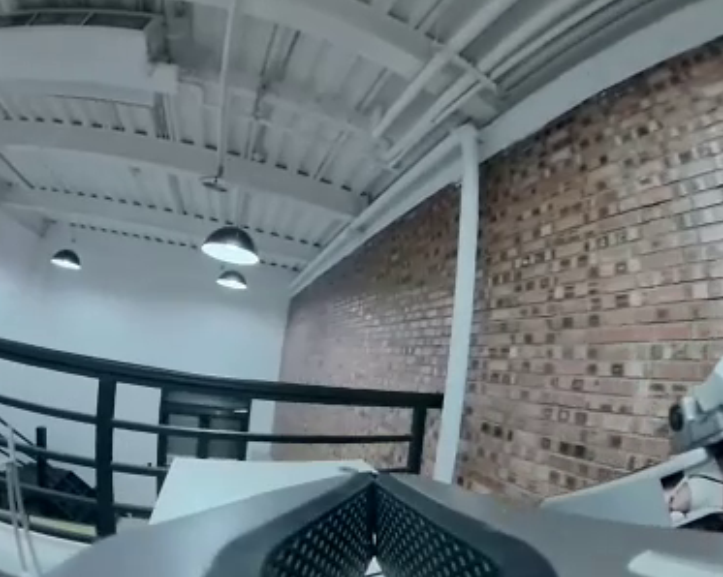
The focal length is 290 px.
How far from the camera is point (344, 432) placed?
8.381 feet

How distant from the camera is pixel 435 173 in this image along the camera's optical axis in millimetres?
2111

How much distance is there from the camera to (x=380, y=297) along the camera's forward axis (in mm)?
2532

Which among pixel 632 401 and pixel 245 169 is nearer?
pixel 632 401

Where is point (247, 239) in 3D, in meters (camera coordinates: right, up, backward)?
(-0.983, 0.441, -2.475)

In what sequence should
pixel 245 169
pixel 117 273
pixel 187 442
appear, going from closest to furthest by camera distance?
pixel 245 169 < pixel 117 273 < pixel 187 442

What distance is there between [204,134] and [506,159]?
2643mm

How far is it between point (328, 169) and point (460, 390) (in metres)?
2.59

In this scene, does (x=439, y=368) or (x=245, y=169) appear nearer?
(x=439, y=368)

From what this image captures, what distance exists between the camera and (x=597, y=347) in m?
0.85

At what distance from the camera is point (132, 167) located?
304.1cm

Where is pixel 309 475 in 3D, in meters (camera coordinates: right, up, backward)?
(-0.154, -0.525, -0.720)

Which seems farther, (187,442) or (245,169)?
(187,442)

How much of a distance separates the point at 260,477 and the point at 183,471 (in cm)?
20.4

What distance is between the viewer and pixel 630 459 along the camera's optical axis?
61.9cm

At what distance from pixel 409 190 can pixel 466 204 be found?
991 millimetres

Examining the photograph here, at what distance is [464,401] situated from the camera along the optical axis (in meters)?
1.36

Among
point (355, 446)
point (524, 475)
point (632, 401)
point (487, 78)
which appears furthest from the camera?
point (355, 446)

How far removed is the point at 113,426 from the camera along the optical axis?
2.783 feet

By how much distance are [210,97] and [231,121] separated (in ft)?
1.98

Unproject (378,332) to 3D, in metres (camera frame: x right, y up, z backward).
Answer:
(0.144, -0.360, -2.404)

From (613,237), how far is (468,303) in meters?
0.68

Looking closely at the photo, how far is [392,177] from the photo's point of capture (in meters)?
2.94
